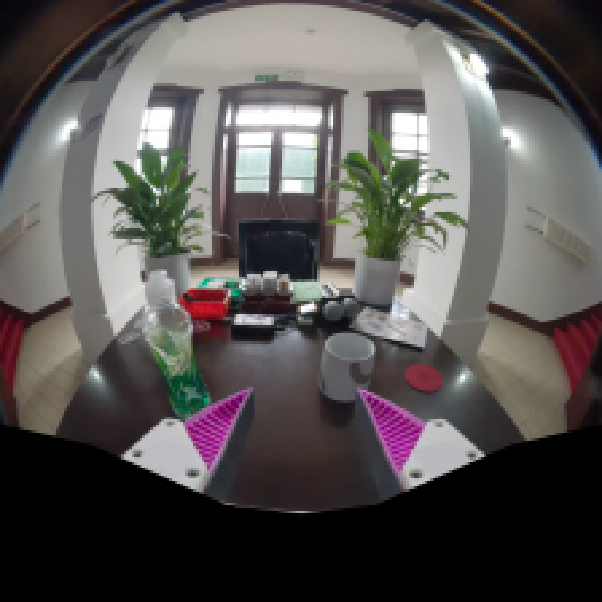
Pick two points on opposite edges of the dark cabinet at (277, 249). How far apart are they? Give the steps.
True span: about 40.8 cm
Endpoints: (240, 249), (318, 249)
Span in the image = 318 - 240 = 78 px
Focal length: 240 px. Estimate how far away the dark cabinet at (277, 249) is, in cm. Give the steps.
Depth = focal length * true span / span in the image = 240 * 40.8 / 78 = 125.5 cm
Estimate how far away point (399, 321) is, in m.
0.656
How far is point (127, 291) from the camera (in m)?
1.316
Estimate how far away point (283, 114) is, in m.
2.919
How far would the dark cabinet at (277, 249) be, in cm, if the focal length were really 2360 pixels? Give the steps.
Depth = focal length * true span / span in the image = 2360 * 40.8 / 78 = 1234.5 cm
